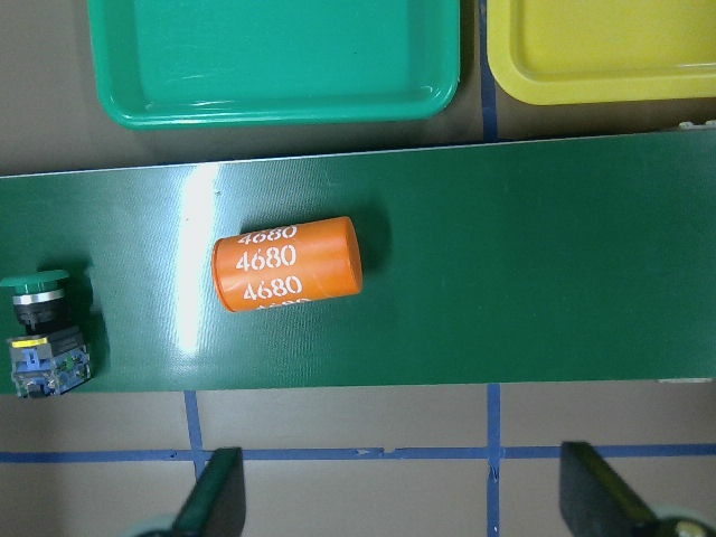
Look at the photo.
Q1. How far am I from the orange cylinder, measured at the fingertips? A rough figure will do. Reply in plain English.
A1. Around 156 millimeters to the orange cylinder.

